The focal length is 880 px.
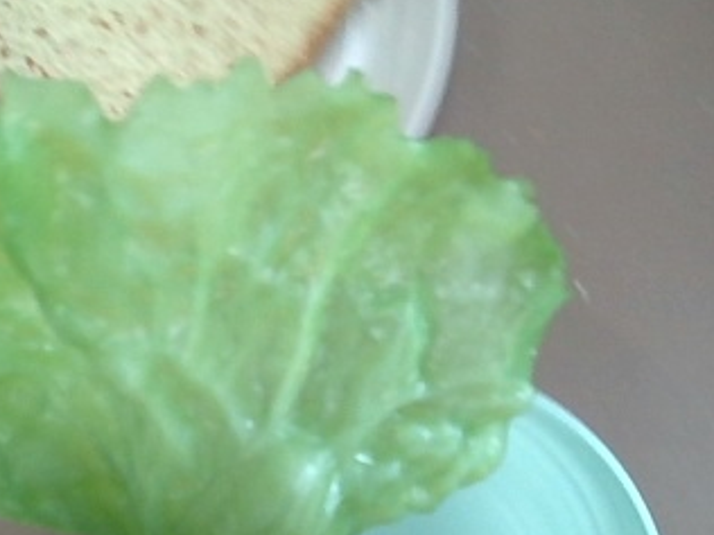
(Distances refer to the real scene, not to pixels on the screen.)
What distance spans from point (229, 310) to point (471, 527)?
232mm

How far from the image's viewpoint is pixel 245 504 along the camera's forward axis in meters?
0.12

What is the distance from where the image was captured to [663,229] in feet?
1.08

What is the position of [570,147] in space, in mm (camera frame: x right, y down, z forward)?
(77, -43, 324)

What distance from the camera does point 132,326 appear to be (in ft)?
0.38

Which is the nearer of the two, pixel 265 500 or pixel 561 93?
pixel 265 500

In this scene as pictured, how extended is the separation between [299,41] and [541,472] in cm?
17.5

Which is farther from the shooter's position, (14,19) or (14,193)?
(14,19)

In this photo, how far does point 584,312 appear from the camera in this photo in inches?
13.00

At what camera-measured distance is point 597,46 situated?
1.057 feet

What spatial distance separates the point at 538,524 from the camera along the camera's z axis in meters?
0.33

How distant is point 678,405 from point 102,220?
0.908 ft

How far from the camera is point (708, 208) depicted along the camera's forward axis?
13.05 inches

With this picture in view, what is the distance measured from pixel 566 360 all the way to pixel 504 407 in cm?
20.6

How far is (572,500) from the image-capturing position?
0.32 meters

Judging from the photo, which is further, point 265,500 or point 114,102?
point 114,102

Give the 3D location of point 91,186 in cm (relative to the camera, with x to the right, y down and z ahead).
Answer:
(-3.6, -1.1, 11.5)

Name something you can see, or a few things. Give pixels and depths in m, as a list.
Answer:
- ruffled green lettuce leaf [166, 344]: 0.118 m
